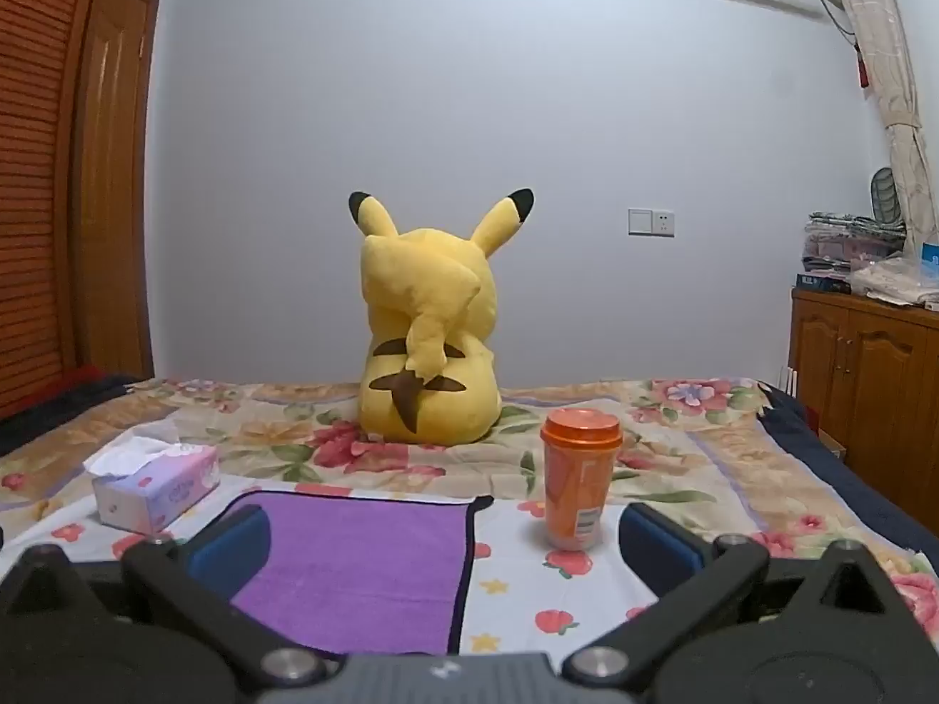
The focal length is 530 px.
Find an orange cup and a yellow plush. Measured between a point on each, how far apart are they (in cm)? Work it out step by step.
Orange cup: pixel (581, 439), depth ≈ 48.8 cm
Yellow plush: pixel (427, 281), depth ≈ 80.3 cm
Difference in the image plane ≈ 26.3 cm
Depth difference = 80.3 − 48.8 = 31.5 cm
Straight-line distance = √(difference in the image plane² + depth difference²) = √(26.3² + 31.5²) = 41.0 cm
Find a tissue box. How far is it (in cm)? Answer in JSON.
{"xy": [145, 500], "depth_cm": 50.0}
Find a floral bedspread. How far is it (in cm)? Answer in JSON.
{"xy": [696, 455], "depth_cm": 79.1}
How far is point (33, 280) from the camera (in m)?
0.833
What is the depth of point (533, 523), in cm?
58.3
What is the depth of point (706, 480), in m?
0.698
